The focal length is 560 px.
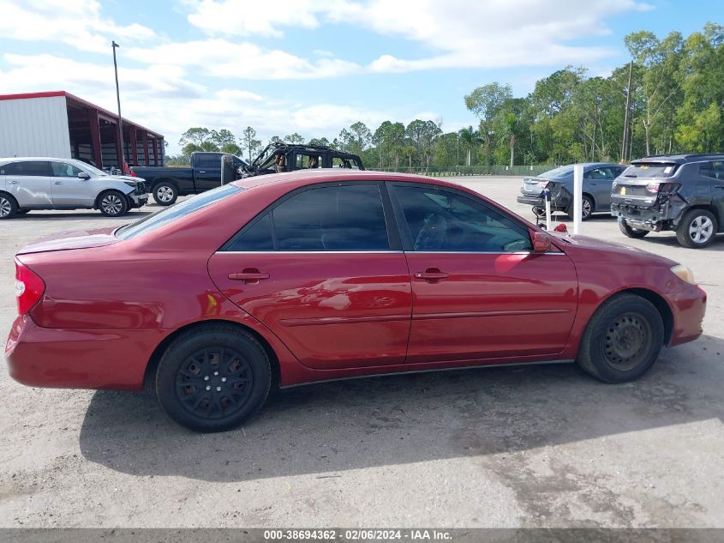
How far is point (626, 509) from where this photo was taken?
271 cm

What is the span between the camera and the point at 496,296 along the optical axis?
3.74 meters

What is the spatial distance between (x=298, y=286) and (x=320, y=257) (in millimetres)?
238

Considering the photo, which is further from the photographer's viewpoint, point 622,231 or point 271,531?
point 622,231

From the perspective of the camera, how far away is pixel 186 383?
10.9 feet

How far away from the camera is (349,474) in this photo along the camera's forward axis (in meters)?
2.99

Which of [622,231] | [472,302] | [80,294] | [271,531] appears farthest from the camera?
[622,231]

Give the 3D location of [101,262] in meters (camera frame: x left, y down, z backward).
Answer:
(1.49, -0.05, -3.20)

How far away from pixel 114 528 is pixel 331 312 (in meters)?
1.59

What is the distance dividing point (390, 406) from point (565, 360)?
1361 mm

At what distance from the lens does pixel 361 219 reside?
3.66 meters

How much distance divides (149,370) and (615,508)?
2.66 m

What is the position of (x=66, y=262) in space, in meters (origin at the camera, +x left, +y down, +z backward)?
(1.68, -0.05, -3.16)

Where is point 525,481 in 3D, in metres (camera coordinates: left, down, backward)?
(-0.86, 1.10, -2.93)

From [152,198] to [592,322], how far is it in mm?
22160

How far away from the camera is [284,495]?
2809 mm

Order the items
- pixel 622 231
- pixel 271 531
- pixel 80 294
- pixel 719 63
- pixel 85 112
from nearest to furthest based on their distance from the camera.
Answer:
1. pixel 271 531
2. pixel 80 294
3. pixel 622 231
4. pixel 85 112
5. pixel 719 63

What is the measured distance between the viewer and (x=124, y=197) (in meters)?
15.7

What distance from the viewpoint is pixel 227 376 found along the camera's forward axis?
133 inches

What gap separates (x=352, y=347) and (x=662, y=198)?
870 centimetres

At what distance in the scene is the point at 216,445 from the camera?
3.29 metres

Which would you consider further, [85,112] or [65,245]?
[85,112]

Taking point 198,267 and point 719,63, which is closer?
point 198,267
